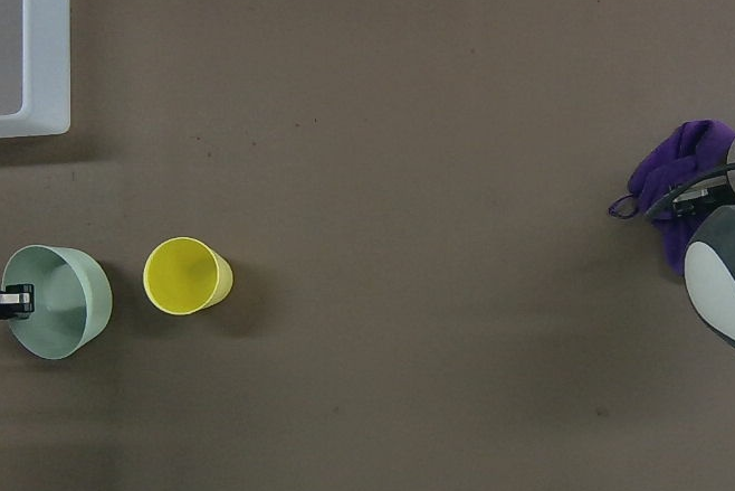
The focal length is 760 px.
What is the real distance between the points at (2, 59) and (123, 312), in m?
0.325
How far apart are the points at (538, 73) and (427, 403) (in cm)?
39.3
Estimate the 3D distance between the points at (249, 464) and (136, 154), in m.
0.366
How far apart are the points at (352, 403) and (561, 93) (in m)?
0.420
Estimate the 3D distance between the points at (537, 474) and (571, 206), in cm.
29.8
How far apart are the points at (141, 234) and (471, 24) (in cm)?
44.1
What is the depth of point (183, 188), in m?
0.853
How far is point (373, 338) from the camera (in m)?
0.844
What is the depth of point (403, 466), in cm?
83.4
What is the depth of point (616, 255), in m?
0.849
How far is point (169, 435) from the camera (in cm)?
83.5
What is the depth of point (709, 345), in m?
0.848
